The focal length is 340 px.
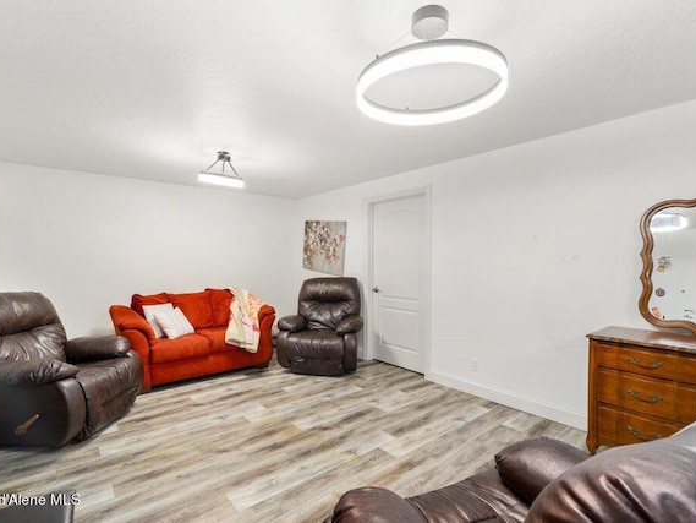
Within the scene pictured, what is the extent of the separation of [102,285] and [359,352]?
3308 millimetres

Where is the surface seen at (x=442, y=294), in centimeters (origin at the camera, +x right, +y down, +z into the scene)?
(101, 36, 364)

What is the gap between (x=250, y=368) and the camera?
13.7 feet

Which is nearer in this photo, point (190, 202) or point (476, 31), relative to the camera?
point (476, 31)

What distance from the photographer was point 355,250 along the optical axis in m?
4.66

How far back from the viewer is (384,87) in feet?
6.55

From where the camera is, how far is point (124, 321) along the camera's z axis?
3.25 metres

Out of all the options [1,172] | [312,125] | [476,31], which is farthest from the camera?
[1,172]

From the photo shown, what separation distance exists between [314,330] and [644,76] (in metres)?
3.66

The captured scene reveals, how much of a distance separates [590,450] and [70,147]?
476 centimetres

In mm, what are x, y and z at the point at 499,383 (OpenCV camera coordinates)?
(1411, 1142, 3169)

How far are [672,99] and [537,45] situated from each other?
132 centimetres

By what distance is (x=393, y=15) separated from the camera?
4.66 ft

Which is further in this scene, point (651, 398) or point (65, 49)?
point (651, 398)

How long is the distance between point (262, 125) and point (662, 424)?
10.6 feet

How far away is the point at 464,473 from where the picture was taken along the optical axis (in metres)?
2.09

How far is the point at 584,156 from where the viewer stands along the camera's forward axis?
270 centimetres

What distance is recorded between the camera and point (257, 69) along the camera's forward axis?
71.8 inches

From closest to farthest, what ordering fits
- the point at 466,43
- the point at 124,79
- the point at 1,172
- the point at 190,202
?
the point at 466,43
the point at 124,79
the point at 1,172
the point at 190,202

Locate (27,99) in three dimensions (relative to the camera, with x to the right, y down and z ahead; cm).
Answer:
(-207, -104, 211)

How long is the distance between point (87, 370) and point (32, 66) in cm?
206

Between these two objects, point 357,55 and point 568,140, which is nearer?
point 357,55

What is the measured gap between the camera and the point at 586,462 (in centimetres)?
57
